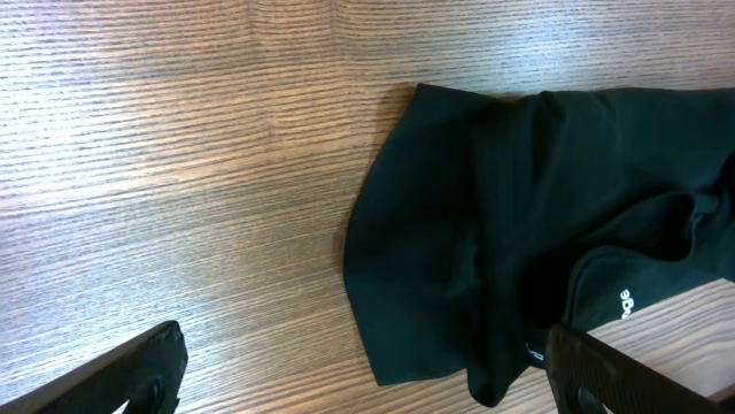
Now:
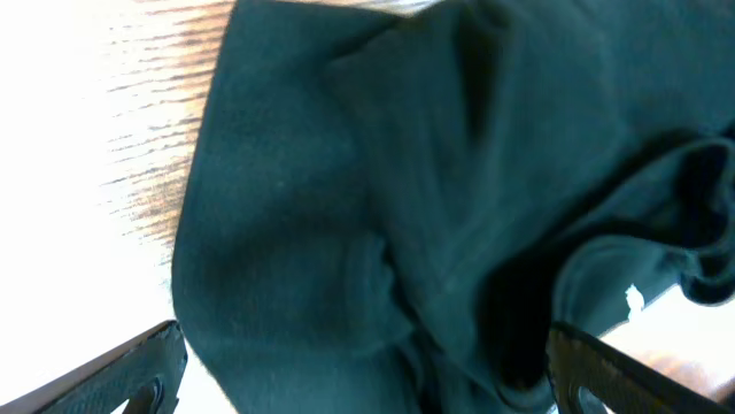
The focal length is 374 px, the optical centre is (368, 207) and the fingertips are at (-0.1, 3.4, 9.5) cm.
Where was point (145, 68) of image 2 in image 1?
[359, 114]
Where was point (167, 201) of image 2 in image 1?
[352, 188]
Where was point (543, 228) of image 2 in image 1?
[573, 235]
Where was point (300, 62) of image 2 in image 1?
[448, 121]
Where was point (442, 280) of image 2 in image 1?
[505, 255]
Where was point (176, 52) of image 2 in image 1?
[376, 107]
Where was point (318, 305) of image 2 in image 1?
[432, 259]
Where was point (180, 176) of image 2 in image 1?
[362, 175]
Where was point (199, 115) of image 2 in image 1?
[380, 142]
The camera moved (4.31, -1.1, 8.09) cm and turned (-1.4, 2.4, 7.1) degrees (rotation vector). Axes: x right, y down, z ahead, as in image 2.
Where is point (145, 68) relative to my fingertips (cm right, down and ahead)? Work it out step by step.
Match in image 1: (359, 114)
Lens distortion: small
Corrected for the turn = (359, 114) rotated by (1.4, -2.4, -7.1) degrees = (331, 107)
Shift in x = 331 - 145 = 186 px
Pixels from centre = 331 - 368 = -37 px
Depth = (focal length * move right - pixels from centre * move ahead) / shift = (374 * 4.31 - (-37) * 8.09) / 186 = (1611.94 - (-299.33)) / 186 = 1911.27 / 186 = 10.3 cm
Right of the camera = (x - centre x) * depth / focal length = (145 - 368) * 10.3 / 374 = -6.1 cm
Down from the camera = (y - centre y) * depth / focal length = (68 - 207) * 10.3 / 374 = -3.8 cm
Offset = (right, down, depth) - fingertips = (-6.1, -3.8, 10.3) - (-0.1, 3.4, 9.5) = (-6.0, -7.2, 0.8) cm
If I closed now, would that point be between the fingertips? no
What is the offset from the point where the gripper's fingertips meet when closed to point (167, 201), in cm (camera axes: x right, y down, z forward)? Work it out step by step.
Match in image 1: (352, 188)
Lens distortion: small
Corrected for the turn = (352, 188) rotated by (1.4, -2.4, -7.1) degrees = (333, 182)
Shift in x = 333 - 167 = 166 px
Pixels from centre = 333 - 368 = -35 px
Depth = (focal length * move right - pixels from centre * move ahead) / shift = (374 * 4.31 - (-35) * 8.09) / 166 = (1611.94 - (-283.15)) / 166 = 1895.09 / 166 = 11.4 cm
Right of the camera = (x - centre x) * depth / focal length = (167 - 368) * 11.4 / 374 = -6.1 cm
Down from the camera = (y - centre y) * depth / focal length = (201 - 207) * 11.4 / 374 = -0.2 cm
Offset = (right, down, depth) - fingertips = (-6.1, -0.2, 11.4) - (-0.1, 3.4, 9.5) = (-6.0, -3.6, 1.9) cm
If I closed now, would that point be between the fingertips? no
